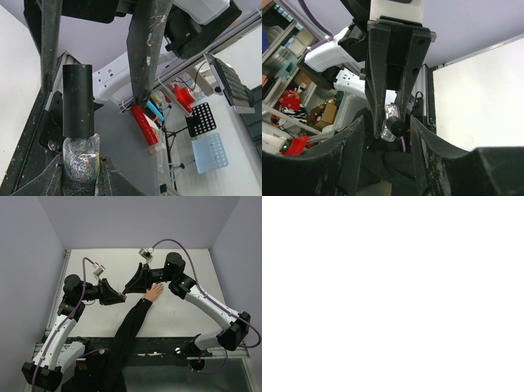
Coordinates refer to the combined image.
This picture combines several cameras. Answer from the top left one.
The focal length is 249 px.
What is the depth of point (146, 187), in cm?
83.0
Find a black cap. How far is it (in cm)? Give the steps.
Pixel: (78, 102)
Endpoints: (78, 64), (78, 138)
Span in the image = 138 − 64 = 74 px
True span ≈ 3.5 cm
Distance from the camera = focal length × true span / span in the image = 249 × 3.5 / 74 = 11.8 cm
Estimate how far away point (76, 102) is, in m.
0.119
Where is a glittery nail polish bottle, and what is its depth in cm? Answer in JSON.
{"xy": [80, 177], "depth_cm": 11.0}
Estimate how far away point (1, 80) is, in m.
0.590
